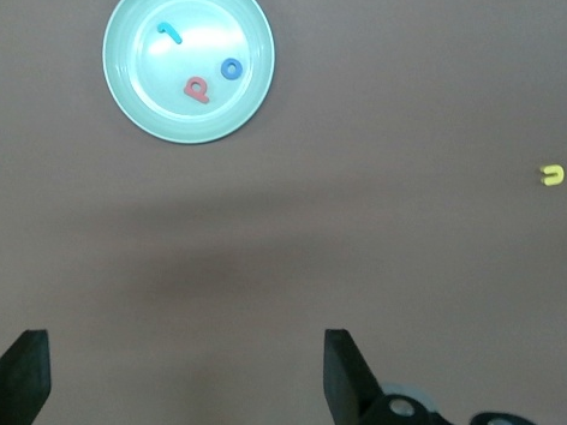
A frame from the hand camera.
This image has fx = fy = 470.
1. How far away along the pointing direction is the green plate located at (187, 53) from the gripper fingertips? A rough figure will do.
Still 40 centimeters.
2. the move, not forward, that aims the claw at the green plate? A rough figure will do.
Go 3 centimeters left and 16 centimeters up.
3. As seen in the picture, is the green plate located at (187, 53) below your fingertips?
No.
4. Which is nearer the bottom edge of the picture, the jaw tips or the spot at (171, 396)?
The spot at (171, 396) is nearer the bottom of the picture than the jaw tips.
